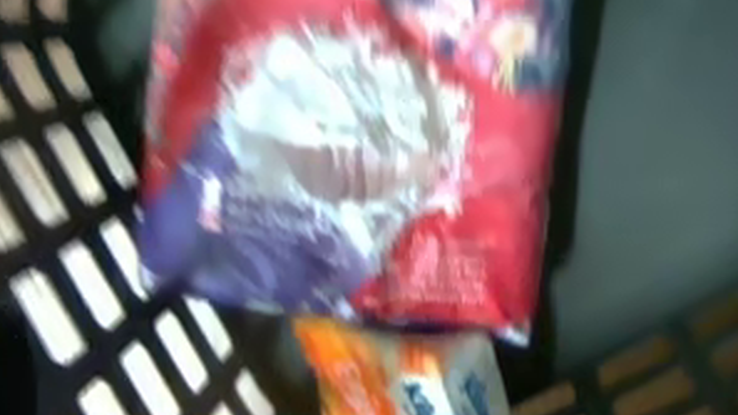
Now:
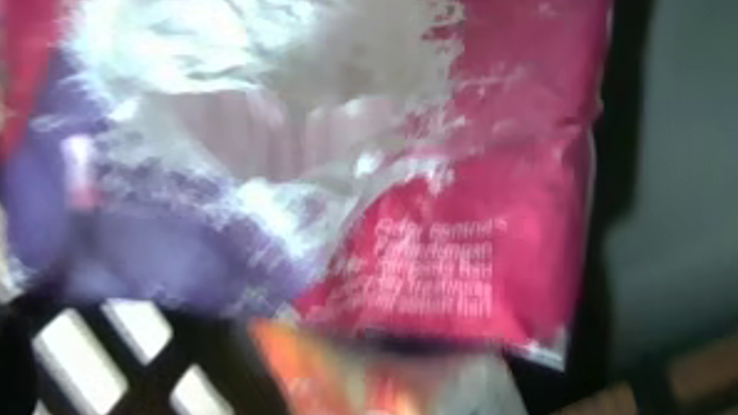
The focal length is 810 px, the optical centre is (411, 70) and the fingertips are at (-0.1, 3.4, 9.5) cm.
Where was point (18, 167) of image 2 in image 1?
[163, 201]
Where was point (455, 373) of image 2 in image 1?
[461, 342]
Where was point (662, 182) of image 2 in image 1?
[590, 236]
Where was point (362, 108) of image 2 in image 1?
[411, 162]
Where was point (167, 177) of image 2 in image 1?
[276, 205]
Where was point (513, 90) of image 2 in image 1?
[500, 155]
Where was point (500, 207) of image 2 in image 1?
[490, 231]
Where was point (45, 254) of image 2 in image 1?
[174, 265]
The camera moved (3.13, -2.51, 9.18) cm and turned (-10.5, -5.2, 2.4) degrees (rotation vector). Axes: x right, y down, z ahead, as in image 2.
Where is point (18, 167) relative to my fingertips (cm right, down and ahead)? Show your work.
Match in image 1: (163, 201)
Lens distortion: small
Corrected for the turn = (163, 201) rotated by (10.5, 5.2, -2.4) degrees = (247, 58)
Disparity in x = 247 - 18 = 229 px
Pixels from centre = 247 - 411 = -164 px
Depth = (focal length * move right - pixels from centre * move ahead) / disparity = (810 * 3.13 - (-164) * 9.18) / 229 = (2535.3 - (-1505.52)) / 229 = 4040.82 / 229 = 17.6 cm
Right of the camera = (x - centre x) * depth / focal length = (18 - 411) * 17.6 / 810 = -8.5 cm
Down from the camera = (y - centre y) * depth / focal length = (167 - 70) * 17.6 / 810 = 2.1 cm
From the fingertips = (right, down, depth) - fingertips = (-8.5, 2.1, 17.6) - (-0.1, 3.4, 9.5) = (-8.4, -1.3, 8.1) cm
Between the fingers? no
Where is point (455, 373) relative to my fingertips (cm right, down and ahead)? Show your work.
Match in image 1: (461, 342)
Lens distortion: small
Corrected for the turn = (461, 342) rotated by (10.5, 5.2, -2.4) degrees = (540, 183)
Disparity in y = 183 - 373 = -190 px
Pixels from centre = 183 - 70 = 113 px
Depth = (focal length * move down - pixels from centre * move ahead) / disparity = (810 * (-2.51) - 113 * 9.18) / (-190) = (-2033.1 - 1037.34) / (-190) = -3070.44 / (-190) = 16.2 cm
Right of the camera = (x - centre x) * depth / focal length = (455 - 411) * 16.2 / 810 = 0.9 cm
Down from the camera = (y - centre y) * depth / focal length = (373 - 70) * 16.2 / 810 = 6.1 cm
From the fingertips = (right, down, depth) - fingertips = (0.9, 6.1, 16.2) - (-0.1, 3.4, 9.5) = (1.0, 2.7, 6.7) cm
Between the fingers? no
